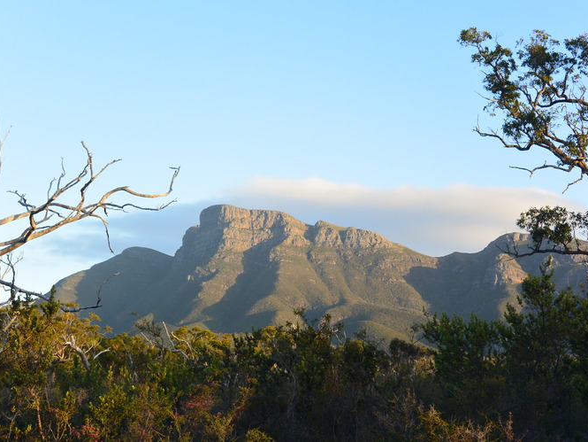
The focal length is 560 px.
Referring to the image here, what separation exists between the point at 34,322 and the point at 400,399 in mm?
10814

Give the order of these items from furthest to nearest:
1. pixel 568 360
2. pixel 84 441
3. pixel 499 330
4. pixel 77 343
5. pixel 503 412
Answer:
pixel 77 343 → pixel 499 330 → pixel 568 360 → pixel 503 412 → pixel 84 441

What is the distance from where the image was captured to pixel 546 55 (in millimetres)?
25992

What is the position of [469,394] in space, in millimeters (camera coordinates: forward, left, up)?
(18434, -5815, -5726)

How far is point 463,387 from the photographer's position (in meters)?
19.3

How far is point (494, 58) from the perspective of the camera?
26.8m

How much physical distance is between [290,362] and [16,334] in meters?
9.66

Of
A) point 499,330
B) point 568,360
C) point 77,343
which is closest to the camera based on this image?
point 568,360

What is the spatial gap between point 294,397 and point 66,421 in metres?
6.99

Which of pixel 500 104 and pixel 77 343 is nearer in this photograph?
pixel 500 104

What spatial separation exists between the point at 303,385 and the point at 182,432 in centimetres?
479

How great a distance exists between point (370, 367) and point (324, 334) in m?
2.08

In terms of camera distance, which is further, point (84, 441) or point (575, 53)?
point (575, 53)

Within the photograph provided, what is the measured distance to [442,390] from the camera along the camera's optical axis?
69.0ft

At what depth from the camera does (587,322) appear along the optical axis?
2030cm

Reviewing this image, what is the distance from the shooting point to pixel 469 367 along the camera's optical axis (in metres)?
23.1

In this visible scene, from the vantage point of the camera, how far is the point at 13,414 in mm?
15396

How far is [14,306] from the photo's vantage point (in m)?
12.8

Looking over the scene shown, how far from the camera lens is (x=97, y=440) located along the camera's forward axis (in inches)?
550

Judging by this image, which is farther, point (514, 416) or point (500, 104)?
point (500, 104)

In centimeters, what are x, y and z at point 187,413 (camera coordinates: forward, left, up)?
(1607, 304, -550)

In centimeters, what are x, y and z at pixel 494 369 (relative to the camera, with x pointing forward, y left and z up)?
(2240, -806, -597)

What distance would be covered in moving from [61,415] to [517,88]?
23.2m
